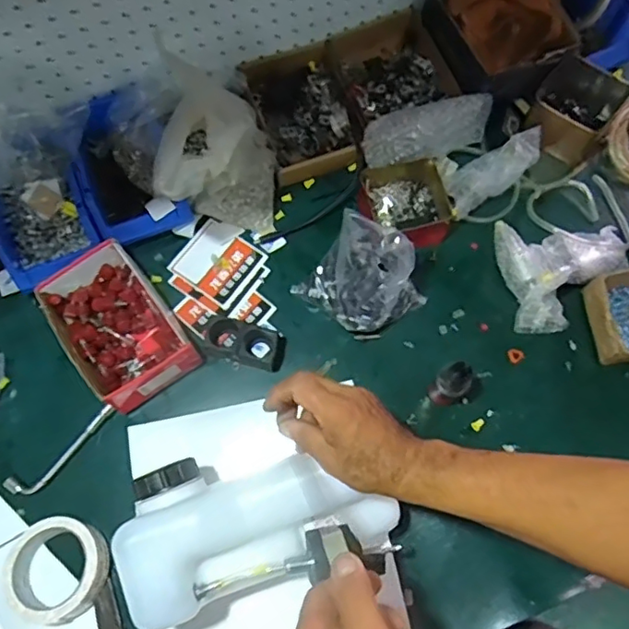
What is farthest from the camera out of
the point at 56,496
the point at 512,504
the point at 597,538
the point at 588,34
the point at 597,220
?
the point at 588,34

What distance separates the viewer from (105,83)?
0.73m

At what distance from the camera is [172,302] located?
28.60 inches

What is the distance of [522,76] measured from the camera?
0.76 meters

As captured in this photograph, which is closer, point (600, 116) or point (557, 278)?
point (557, 278)

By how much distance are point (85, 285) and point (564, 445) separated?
1.950 feet

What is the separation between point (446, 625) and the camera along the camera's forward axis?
1.956 feet

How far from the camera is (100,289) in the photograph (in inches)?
27.83

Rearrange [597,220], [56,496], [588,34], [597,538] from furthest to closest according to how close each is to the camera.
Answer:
1. [588,34]
2. [597,220]
3. [56,496]
4. [597,538]

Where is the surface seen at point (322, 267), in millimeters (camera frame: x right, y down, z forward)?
(10, -57, 710)

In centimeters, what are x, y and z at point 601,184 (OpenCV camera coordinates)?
(37.6, -17.0, 76.3)

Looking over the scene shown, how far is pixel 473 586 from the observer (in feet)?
2.01

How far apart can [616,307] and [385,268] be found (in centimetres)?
28.7

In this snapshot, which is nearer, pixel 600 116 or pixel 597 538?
pixel 597 538

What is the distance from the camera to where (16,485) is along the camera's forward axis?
658mm

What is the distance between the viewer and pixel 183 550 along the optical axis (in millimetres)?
519

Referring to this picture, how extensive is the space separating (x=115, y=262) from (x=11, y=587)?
371 mm

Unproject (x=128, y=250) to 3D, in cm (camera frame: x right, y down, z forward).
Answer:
(-23.5, -8.1, 73.7)

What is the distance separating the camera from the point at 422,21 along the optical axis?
0.80 meters

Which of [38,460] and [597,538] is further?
[38,460]

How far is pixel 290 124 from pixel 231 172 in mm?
182

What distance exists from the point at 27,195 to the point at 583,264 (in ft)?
2.16

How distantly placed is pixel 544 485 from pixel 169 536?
1.050 ft
